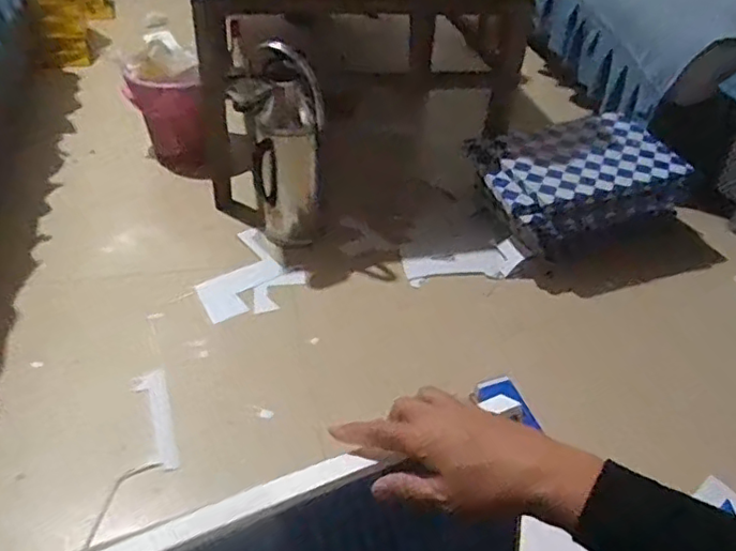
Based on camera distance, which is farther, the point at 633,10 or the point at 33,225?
the point at 633,10

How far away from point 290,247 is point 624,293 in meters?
0.741

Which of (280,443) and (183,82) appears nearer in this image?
(280,443)

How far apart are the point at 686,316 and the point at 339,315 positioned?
747 millimetres

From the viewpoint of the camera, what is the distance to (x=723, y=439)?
1256mm

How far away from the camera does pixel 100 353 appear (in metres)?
1.216

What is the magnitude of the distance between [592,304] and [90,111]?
1560mm

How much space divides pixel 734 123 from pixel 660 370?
2.178 feet

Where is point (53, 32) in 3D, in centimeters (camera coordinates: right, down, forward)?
(-101.0, -77.4, 222.9)

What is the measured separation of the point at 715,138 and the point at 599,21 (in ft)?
1.766

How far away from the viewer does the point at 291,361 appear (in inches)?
48.67

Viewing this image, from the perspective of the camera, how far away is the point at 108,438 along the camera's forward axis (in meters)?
1.071

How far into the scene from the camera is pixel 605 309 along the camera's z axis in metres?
1.363

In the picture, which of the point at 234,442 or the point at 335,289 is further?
the point at 335,289

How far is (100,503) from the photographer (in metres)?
0.970

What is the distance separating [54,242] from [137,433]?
620mm

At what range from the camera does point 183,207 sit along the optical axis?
5.166 ft

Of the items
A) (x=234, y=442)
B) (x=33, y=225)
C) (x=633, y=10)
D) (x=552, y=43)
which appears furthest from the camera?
(x=552, y=43)

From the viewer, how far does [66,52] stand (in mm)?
2253

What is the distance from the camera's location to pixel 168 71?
171.8 cm

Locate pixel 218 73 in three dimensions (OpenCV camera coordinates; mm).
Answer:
(-320, -433, 1458)

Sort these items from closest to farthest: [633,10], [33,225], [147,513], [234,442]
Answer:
[147,513], [234,442], [33,225], [633,10]

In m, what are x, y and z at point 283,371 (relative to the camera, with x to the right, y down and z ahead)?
(-0.155, 0.185, 1.188)
